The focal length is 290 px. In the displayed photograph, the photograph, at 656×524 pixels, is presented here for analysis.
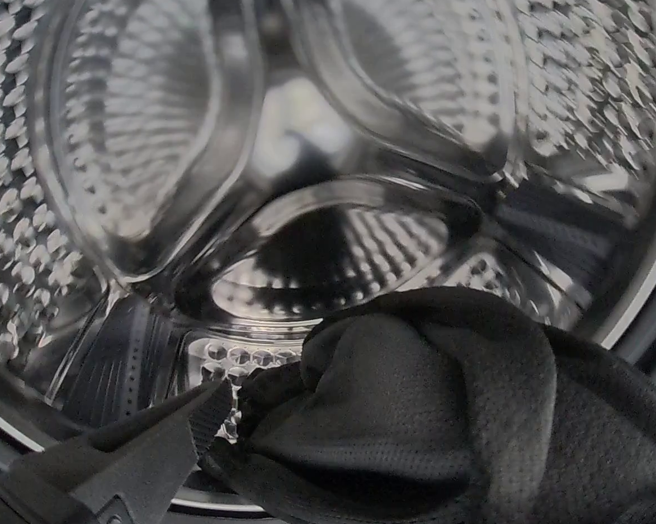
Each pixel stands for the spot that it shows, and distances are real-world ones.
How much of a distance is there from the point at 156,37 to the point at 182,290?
8.45 inches

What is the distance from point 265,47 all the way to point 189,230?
0.153m

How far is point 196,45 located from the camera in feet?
0.542

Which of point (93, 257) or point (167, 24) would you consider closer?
point (167, 24)

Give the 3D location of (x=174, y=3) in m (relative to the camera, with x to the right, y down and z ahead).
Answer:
(-0.117, -0.179, 0.150)

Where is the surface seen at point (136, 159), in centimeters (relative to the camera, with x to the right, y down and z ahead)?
(-15.9, -8.0, 21.1)

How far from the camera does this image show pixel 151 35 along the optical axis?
162mm

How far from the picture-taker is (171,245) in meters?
0.240

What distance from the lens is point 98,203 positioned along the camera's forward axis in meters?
0.222

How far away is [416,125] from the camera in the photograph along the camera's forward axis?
22.5cm

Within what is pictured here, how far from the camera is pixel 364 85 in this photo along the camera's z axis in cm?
19.8

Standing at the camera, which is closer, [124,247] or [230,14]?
[230,14]

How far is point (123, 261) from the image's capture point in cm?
24.3

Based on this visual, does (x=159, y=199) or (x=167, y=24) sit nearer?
(x=167, y=24)

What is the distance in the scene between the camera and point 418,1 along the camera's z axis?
0.579 ft

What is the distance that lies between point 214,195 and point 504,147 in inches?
10.70

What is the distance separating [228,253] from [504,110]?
11.34 inches

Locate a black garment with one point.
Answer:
(466,433)
